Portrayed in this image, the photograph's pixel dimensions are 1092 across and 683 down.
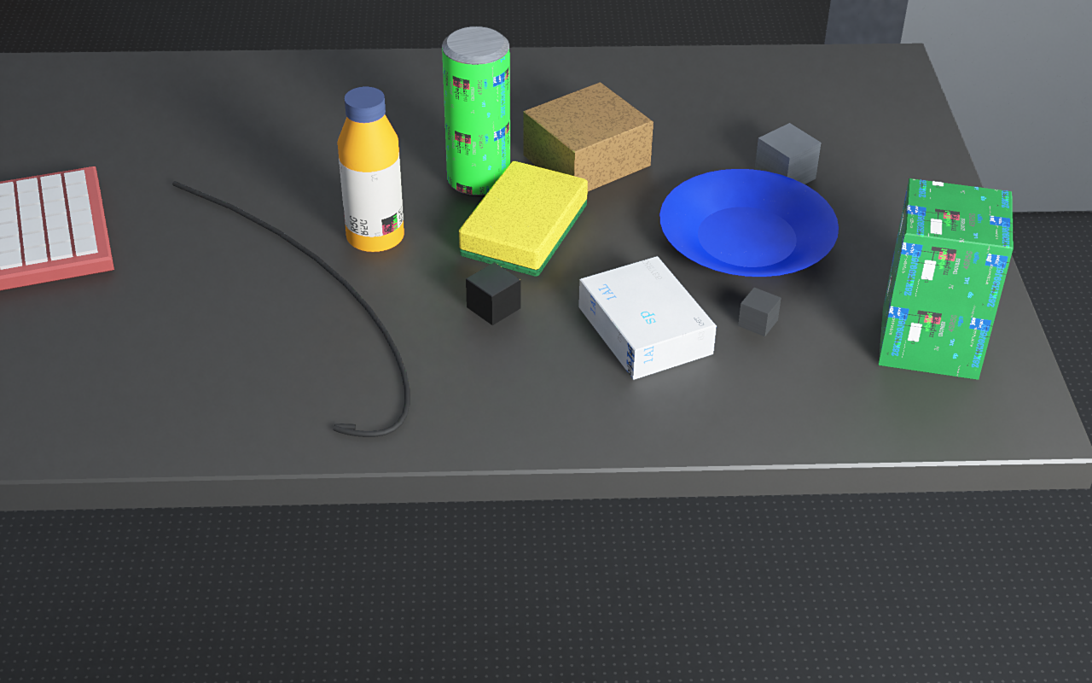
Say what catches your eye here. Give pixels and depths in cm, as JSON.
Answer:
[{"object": "box", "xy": [946, 277], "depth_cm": 108.6}, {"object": "block", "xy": [788, 154], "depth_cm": 128.8}]

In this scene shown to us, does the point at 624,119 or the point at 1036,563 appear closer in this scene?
the point at 624,119

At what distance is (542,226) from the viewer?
1229mm

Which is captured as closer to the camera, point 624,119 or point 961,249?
point 961,249

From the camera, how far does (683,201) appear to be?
127.4cm

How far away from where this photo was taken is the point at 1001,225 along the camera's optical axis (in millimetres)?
1077

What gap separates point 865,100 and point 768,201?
0.197m

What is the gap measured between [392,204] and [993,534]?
0.974 metres

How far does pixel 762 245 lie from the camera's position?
125.0 centimetres

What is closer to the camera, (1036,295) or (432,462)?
(432,462)

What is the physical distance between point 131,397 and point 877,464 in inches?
20.73

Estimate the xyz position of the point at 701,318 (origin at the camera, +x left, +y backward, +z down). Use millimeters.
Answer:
(-114, -1144, -17)

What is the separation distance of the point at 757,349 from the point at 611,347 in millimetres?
109

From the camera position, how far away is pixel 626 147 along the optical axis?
1305mm

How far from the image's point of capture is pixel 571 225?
1268 mm

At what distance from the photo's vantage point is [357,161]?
118.9 centimetres

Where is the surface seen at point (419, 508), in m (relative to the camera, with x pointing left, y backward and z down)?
(0.153, -1.886, 0.201)

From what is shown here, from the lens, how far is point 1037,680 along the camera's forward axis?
5.597 feet
